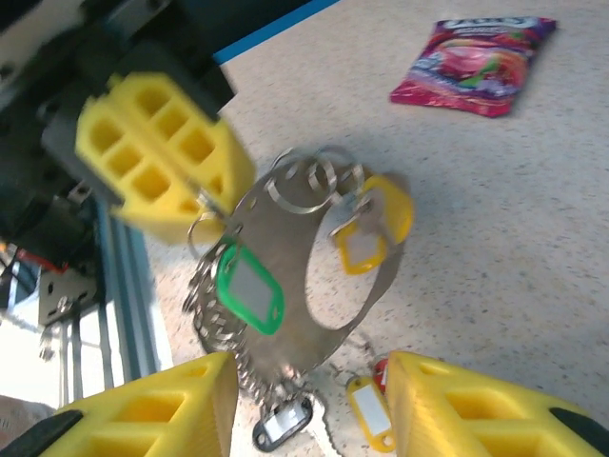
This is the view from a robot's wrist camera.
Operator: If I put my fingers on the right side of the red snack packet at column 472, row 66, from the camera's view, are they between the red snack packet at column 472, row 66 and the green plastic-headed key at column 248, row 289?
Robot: no
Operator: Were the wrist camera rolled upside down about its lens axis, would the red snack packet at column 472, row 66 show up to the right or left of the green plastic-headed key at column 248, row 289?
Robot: left
